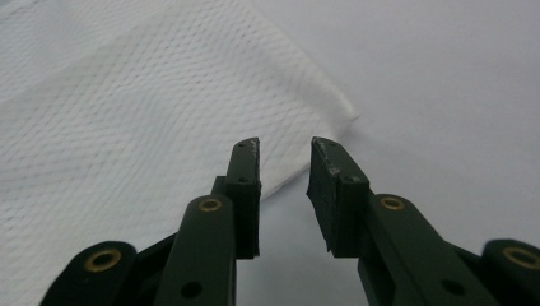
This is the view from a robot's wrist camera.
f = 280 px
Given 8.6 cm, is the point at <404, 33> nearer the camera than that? nope
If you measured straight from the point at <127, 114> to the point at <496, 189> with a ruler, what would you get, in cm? About 20.1 cm, straight-line.
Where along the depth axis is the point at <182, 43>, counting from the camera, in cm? It's roughly 19.4 cm from the lens.
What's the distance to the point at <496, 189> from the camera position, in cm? About 12.3 cm from the camera.
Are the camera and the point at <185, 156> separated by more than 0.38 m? nope
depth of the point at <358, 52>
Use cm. It's 16.5 cm away.
